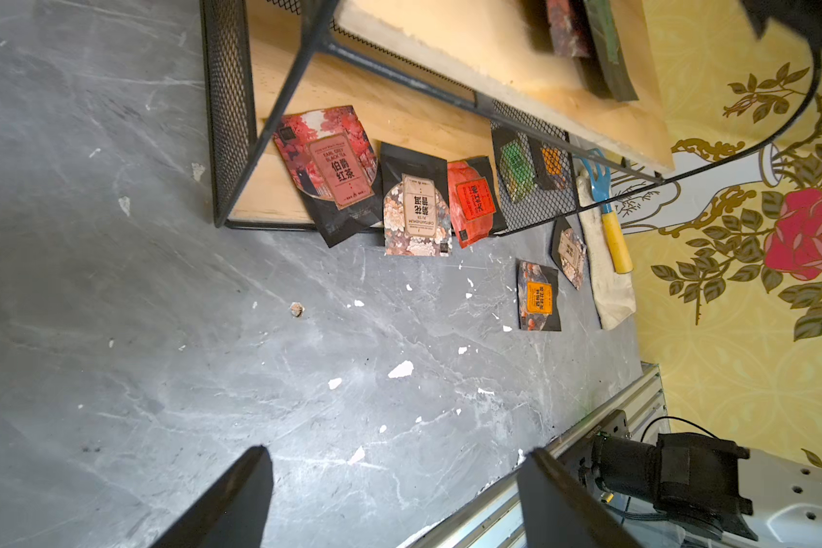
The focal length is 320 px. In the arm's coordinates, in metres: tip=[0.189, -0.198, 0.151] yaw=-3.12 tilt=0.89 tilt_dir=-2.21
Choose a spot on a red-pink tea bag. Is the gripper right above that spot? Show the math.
Red-pink tea bag: pixel (331, 170)
Where the gripper would land: (257, 402)
Offset right in the picture ~ 0.036 m
Offset up in the picture ~ 0.152 m
Picture right, in the arm's axes = (cos(yaw), sin(yaw)) = (cos(-3.12), sin(-3.12)) = (-1.000, -0.022)
Picture up, in the arm's axes = (-sin(yaw), cos(yaw)) = (0.022, -1.000)
Move = offset right * picture right + offset up * picture up = 0.036 * (-1.000, -0.022) + 0.152 * (0.022, -1.000) = (-0.033, -0.153) m
Target = tip + move = (0.189, -0.198) + (-0.033, -0.153) = (0.156, -0.351) m
Distance to move = sqrt((-0.033)**2 + (-0.153)**2) = 0.157 m
Lined up (within 0.02 m)? 0.157 >= 0.02, so no
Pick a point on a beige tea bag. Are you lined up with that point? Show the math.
Beige tea bag: pixel (416, 209)
Where the gripper would land: (257, 402)
Offset right in the picture ~ 0.117 m
Offset up in the picture ~ 0.144 m
Picture right, in the arm's axes = (cos(yaw), sin(yaw)) = (cos(-3.12), sin(-3.12)) = (-1.000, -0.022)
Picture up, in the arm's axes = (-sin(yaw), cos(yaw)) = (0.022, -1.000)
Move = offset right * picture right + offset up * picture up = 0.117 * (-1.000, -0.022) + 0.144 * (0.022, -1.000) = (-0.114, -0.147) m
Target = tip + move = (0.189, -0.198) + (-0.114, -0.147) = (0.075, -0.345) m
Distance to move = sqrt((-0.114)**2 + (-0.147)**2) = 0.186 m
Lined up (within 0.02 m)? 0.186 >= 0.02, so no
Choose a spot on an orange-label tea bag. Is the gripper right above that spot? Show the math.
Orange-label tea bag: pixel (540, 296)
Where the gripper would land: (257, 402)
Offset right in the picture ~ 0.341 m
Offset up in the picture ~ 0.092 m
Picture right, in the arm's axes = (cos(yaw), sin(yaw)) = (cos(-3.12), sin(-3.12)) = (-1.000, -0.022)
Picture up, in the arm's axes = (-sin(yaw), cos(yaw)) = (0.022, -1.000)
Move = offset right * picture right + offset up * picture up = 0.341 * (-1.000, -0.022) + 0.092 * (0.022, -1.000) = (-0.339, -0.100) m
Target = tip + move = (0.189, -0.198) + (-0.339, -0.100) = (-0.150, -0.298) m
Distance to move = sqrt((-0.339)**2 + (-0.100)**2) = 0.353 m
Lined up (within 0.02 m)? 0.353 >= 0.02, so no
